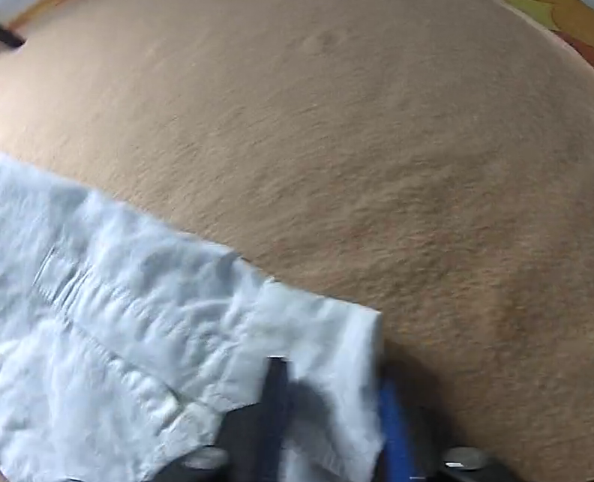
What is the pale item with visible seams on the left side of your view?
It is a piece of stitched white or pale blue fabric that looks like part of a garment.
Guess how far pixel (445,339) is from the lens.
137 millimetres
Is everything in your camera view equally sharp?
No, the image is fairly soft, and the dark parts at the bottom edge are especially blurry.
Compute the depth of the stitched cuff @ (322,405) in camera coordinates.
124 millimetres
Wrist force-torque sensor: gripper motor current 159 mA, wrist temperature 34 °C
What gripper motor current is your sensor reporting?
159 mA
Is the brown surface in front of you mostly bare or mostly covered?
Mostly bare
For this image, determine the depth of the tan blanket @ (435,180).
174 millimetres
